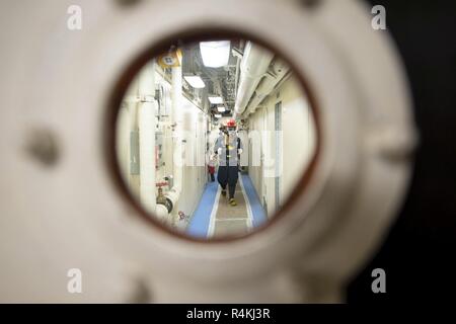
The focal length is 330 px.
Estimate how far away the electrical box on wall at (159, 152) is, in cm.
225.0
